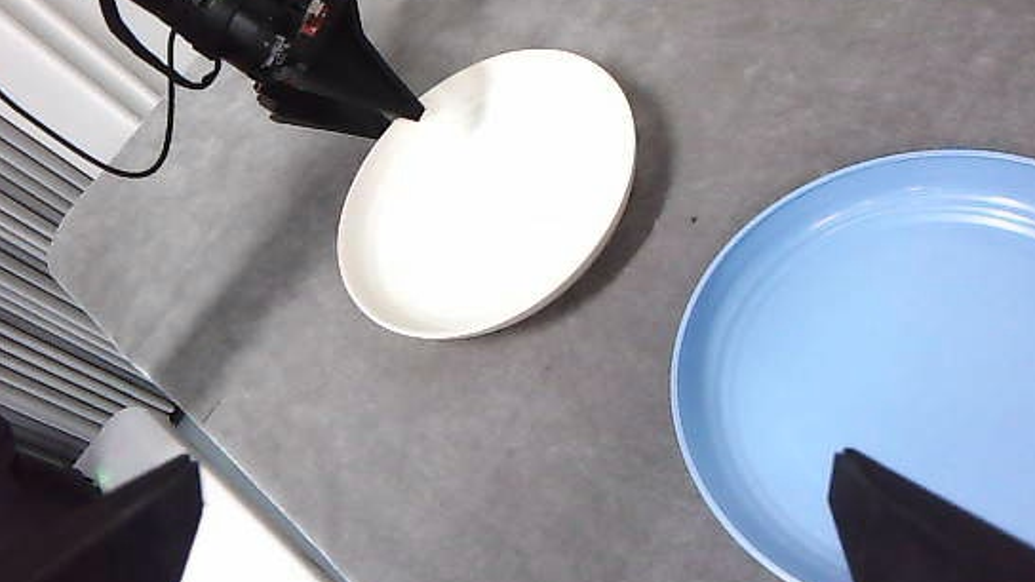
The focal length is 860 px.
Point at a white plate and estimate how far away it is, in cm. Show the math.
Pixel: (486, 200)
Opposite edges: (369, 315), (609, 76)
Span in the image = √((609 - 369)² + (315 - 76)²) = 339 px
True span ≈ 19.5 cm
Distance from the camera = focal length × true span / span in the image = 860 × 19.5 / 339 = 49.5 cm
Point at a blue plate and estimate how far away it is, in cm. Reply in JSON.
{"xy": [908, 314], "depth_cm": 36.4}
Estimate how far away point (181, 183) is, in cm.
70.7
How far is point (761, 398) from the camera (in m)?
0.374
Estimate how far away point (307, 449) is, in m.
0.501
